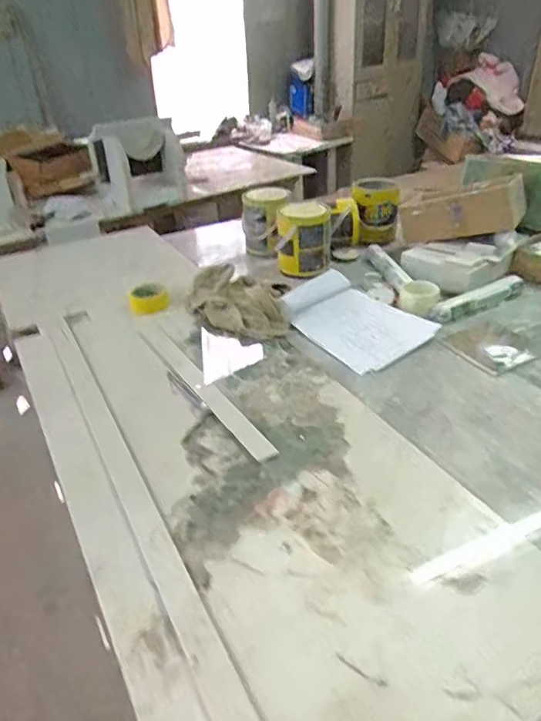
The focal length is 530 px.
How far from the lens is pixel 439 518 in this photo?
2.478 ft

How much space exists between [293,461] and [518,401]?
43.2 cm

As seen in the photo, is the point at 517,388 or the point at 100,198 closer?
the point at 517,388

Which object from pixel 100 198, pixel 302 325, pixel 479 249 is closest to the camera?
pixel 302 325

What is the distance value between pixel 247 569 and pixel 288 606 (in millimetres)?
73

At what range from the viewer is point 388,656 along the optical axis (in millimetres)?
594

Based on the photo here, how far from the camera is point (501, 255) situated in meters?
1.30

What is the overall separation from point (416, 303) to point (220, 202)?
1.75 meters

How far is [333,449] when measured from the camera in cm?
86.9

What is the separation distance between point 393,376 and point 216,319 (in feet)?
1.39

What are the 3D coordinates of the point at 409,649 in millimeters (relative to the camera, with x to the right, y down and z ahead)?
(158, 329, 600)

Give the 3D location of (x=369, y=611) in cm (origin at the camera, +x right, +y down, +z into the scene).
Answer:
(12.0, 30.4, 63.9)

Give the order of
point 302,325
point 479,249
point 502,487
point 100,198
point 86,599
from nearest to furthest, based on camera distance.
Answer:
point 502,487 < point 302,325 < point 479,249 < point 86,599 < point 100,198

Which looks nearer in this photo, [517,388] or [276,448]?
[276,448]

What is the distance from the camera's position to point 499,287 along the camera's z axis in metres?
1.24

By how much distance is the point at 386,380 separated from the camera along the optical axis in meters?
1.02

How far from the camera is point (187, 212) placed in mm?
2624

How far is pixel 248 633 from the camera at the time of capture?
2.035 feet

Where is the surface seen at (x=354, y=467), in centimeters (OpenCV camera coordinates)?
(13.2, 17.0, 83.2)

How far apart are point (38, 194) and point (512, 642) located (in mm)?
2572

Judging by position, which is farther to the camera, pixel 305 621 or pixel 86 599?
pixel 86 599

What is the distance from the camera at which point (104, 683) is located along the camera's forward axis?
149.5 cm

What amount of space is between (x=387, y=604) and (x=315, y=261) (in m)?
0.94
